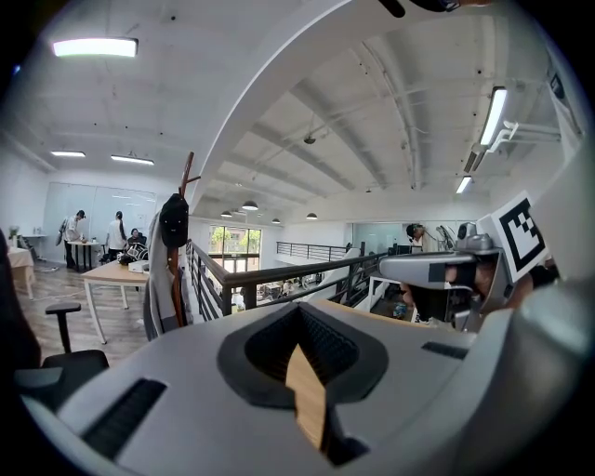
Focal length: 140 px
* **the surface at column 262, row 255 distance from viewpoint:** 6.86 metres
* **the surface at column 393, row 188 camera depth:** 4.88 metres
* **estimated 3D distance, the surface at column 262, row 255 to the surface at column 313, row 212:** 3.33 metres
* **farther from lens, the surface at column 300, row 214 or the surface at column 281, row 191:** the surface at column 300, row 214
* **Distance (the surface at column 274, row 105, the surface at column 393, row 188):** 5.28 metres
